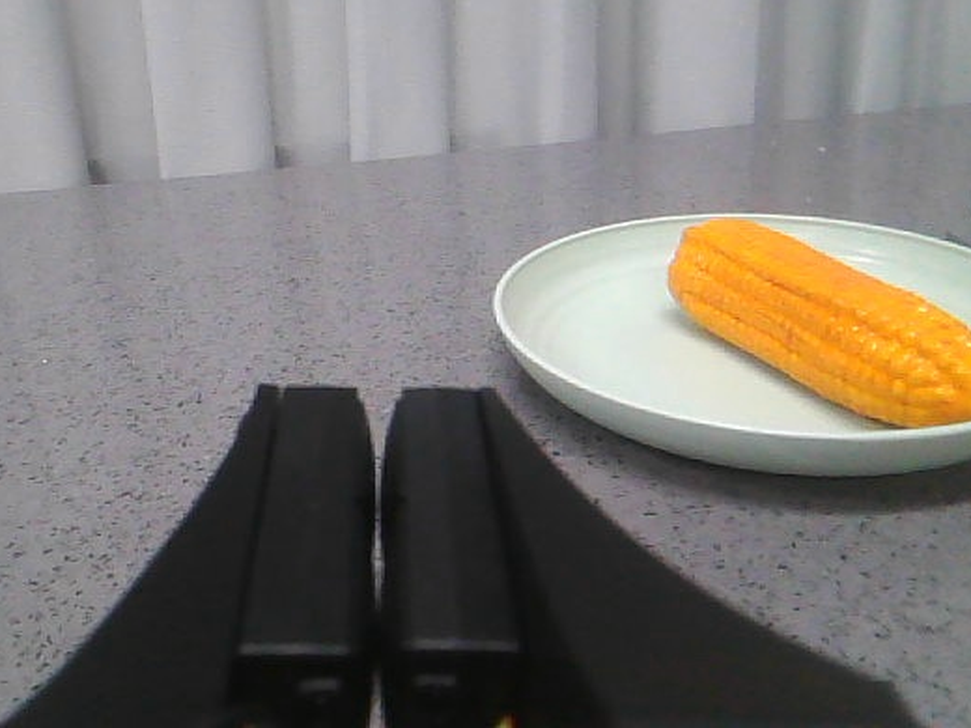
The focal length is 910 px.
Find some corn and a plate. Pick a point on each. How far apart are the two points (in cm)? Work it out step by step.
Corn: at (876, 350), depth ≈ 29.5 cm
Plate: at (591, 318), depth ≈ 39.4 cm
Gap in the image plane ≈ 6.8 cm
Depth gap = 39.4 - 29.5 = 9.9 cm
Straight-line distance = √(gap in the image plane² + depth gap²) = √(6.8² + 9.9²) = 12.0 cm
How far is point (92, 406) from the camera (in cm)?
36.6
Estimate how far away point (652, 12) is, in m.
0.715
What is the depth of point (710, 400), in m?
0.327
